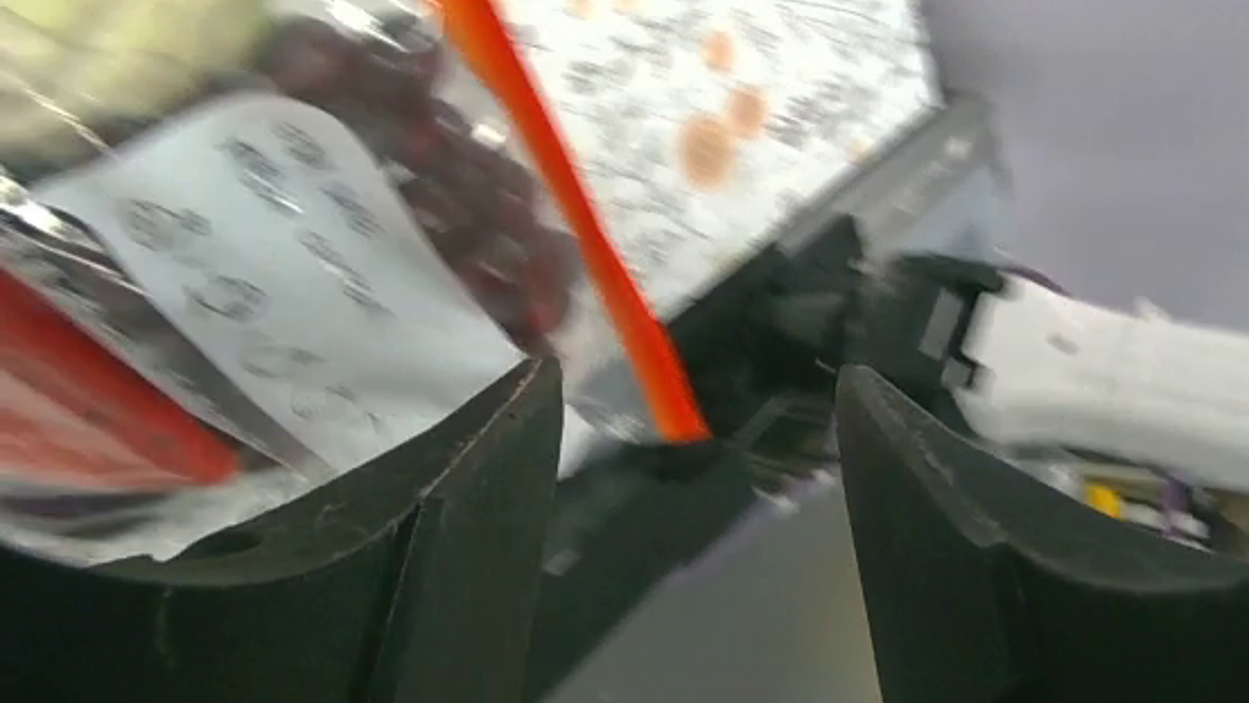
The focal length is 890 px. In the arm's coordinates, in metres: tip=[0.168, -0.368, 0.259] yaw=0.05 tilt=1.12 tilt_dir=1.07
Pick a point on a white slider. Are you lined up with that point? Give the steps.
White slider: at (1232, 410)
Going straight down, the gripper lands at: (210, 322)
Error right in the image ≈ 0.273 m
Error up in the image ≈ -0.033 m
Image right, in the arm's axes = (cos(yaw), sin(yaw)) = (cos(0.05), sin(0.05)) = (0.999, 0.050)
Image up, in the arm's axes = (-sin(yaw), cos(yaw)) = (-0.050, 0.999)
Move = error right × image right + error up × image up = 0.273 × (0.999, 0.050) + (-0.033) × (-0.050, 0.999) = (0.274, -0.019) m
Goal = tip + move = (0.168, -0.368) + (0.274, -0.019) = (0.442, -0.387) m
Distance to move = √(0.274² + (-0.019)²) = 0.275 m
Lined up (within 0.02 m)? 0.275 ≥ 0.02, so no
